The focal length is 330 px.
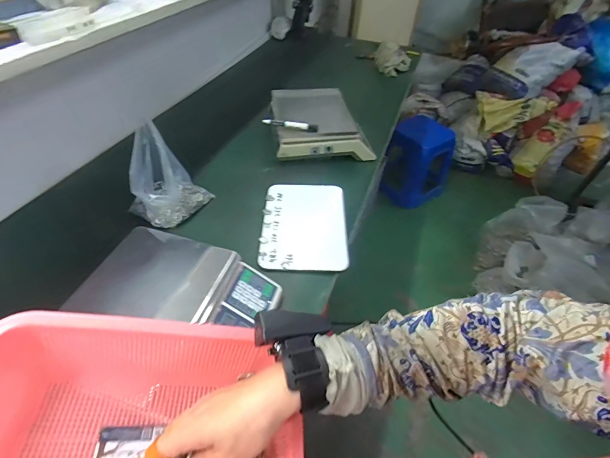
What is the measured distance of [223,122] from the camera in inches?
60.05

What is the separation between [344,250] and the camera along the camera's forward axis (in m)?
0.772

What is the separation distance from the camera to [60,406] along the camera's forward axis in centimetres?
30.2

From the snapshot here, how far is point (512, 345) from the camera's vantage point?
27.6 cm

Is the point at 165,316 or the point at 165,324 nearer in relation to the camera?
the point at 165,324

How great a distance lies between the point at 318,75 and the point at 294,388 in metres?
1.964

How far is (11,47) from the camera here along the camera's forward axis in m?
0.436

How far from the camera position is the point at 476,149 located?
2478mm

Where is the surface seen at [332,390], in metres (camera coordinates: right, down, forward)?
(0.022, 0.127, 0.258)

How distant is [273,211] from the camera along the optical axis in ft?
2.829

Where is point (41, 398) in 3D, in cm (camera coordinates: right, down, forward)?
(-24.5, 15.8, 30.4)

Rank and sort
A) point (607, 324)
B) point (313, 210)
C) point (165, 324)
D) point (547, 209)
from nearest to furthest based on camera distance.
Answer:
1. point (607, 324)
2. point (165, 324)
3. point (313, 210)
4. point (547, 209)

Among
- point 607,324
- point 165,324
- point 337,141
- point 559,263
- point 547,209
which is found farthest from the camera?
point 547,209

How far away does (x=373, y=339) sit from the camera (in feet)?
0.919

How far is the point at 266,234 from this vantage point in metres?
0.803

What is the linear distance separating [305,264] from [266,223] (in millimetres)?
163

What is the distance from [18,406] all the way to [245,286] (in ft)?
1.225

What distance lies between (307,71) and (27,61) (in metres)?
1.643

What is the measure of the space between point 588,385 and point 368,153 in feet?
2.855

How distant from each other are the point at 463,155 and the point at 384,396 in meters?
2.634

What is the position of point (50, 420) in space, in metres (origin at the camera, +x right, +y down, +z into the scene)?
(-0.229, 0.172, 0.294)

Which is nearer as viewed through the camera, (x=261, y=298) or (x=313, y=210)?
(x=261, y=298)

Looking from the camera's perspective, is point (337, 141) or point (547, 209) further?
point (547, 209)
